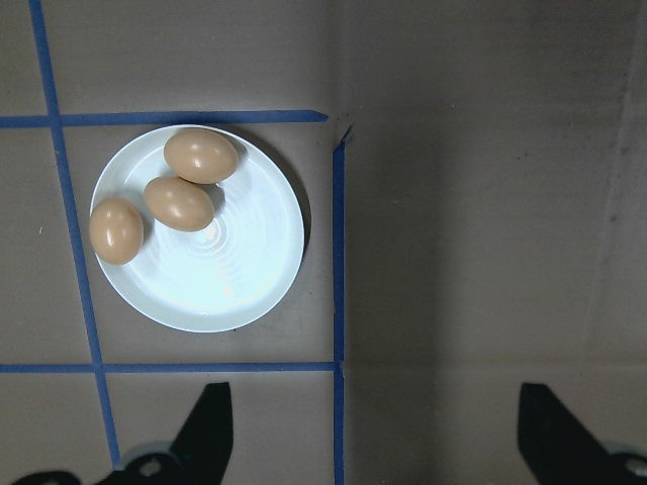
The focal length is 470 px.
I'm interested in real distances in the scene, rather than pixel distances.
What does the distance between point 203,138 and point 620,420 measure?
1.588 feet

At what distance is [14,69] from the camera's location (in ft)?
1.252

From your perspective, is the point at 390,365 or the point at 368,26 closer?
the point at 368,26

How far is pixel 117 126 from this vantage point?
39.4 cm

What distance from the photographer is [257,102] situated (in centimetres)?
38.7

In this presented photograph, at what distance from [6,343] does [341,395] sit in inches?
13.14

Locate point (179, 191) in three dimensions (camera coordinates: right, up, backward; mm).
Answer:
(-118, 41, -373)

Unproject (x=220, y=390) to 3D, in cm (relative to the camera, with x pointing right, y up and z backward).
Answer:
(-3.1, -4.3, -13.5)

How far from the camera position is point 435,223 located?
41.4 cm

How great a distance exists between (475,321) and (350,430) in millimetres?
171

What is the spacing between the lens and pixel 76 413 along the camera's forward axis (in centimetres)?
48.1

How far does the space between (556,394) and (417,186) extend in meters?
0.257

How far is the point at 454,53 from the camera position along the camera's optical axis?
0.372m

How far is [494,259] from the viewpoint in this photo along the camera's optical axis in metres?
0.423

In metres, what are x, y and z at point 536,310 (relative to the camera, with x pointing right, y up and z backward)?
(0.195, -0.063, -0.438)

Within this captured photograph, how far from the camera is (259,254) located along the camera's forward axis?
422 millimetres

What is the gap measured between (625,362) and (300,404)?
32.0 centimetres

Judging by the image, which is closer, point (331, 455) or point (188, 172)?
point (188, 172)

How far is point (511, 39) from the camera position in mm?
369

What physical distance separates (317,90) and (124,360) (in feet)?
1.044

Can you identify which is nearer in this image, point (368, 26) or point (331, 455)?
point (368, 26)
